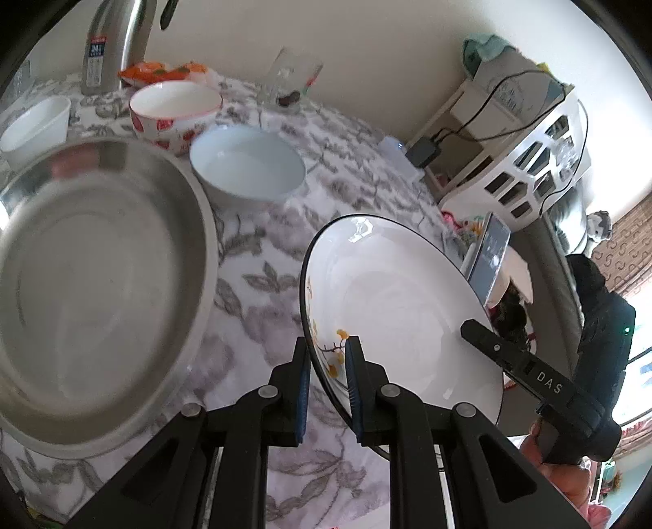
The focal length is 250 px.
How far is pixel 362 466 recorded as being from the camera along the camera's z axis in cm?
17.5

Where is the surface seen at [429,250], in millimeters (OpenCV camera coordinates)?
(88, -25, 199)

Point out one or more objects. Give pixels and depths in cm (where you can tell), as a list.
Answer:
- orange snack packet (163, 71)
- large steel plate (90, 285)
- small white bowl (35, 122)
- pale blue bowl (249, 163): 23.6 cm
- glass mug (291, 79)
- white plate (391, 309): 17.1 cm

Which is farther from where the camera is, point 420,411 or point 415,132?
point 415,132

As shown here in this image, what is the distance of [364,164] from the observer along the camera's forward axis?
15.81 inches

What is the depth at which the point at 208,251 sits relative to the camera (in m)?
0.138

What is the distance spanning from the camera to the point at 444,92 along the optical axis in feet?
1.558

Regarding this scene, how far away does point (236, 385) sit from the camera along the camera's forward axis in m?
0.165

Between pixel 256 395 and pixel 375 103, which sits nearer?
pixel 256 395

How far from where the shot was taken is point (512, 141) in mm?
327

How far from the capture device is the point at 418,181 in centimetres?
49.3

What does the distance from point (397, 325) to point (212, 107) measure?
0.292m

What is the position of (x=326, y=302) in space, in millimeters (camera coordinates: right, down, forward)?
(1, 13, 139)

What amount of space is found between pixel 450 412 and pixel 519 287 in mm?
557

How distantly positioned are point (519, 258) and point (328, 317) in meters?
0.643

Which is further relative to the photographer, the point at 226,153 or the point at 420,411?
the point at 226,153

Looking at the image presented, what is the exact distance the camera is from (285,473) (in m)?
0.147

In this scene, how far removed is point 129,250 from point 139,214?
31mm
